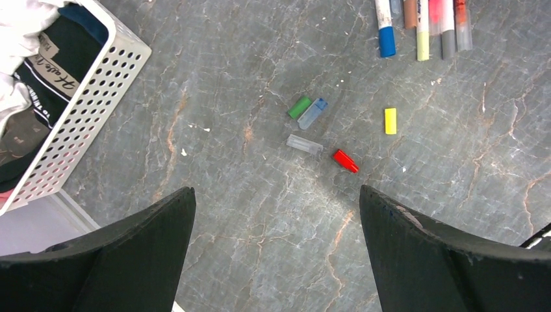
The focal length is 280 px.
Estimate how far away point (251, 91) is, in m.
0.360
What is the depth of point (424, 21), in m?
0.309
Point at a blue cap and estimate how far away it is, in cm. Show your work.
Location: (387, 45)
Opposite edges: (384, 27), (388, 56)
Apparent span = sqrt((388 - 384)^2 + (56 - 27)^2) = 29 px
True span: about 3.2 cm
Depth = focal length * true span / apparent span = 280 * 3.2 / 29 = 30.9 cm
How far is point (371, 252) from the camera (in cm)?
12.8
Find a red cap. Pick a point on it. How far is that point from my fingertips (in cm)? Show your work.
Where the fingertips would meet: at (276, 192), depth: about 14.9 cm
Red cap: at (341, 157), depth: about 34.3 cm
Forward = object depth - fingertip depth = 34.3 - 14.9 = 19.4 cm
Right of the fingertips: about 7.7 cm
Down from the fingertips: about -1.8 cm
Straight-line distance = sqrt(forward^2 + right^2 + down^2) = sqrt(19.4^2 + 7.7^2 + (-1.8)^2) = 20.9 cm
